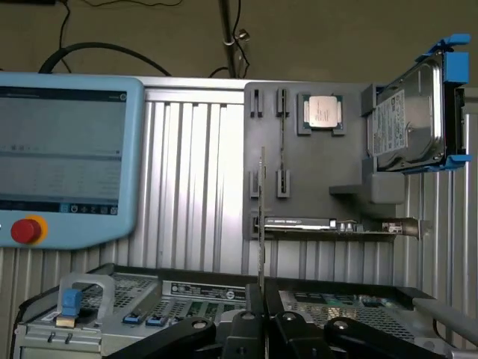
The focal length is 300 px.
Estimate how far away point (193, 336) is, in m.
0.094
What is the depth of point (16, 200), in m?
0.380
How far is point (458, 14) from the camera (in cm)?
127.4
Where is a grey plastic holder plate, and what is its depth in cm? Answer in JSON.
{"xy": [321, 160], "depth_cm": 40.0}
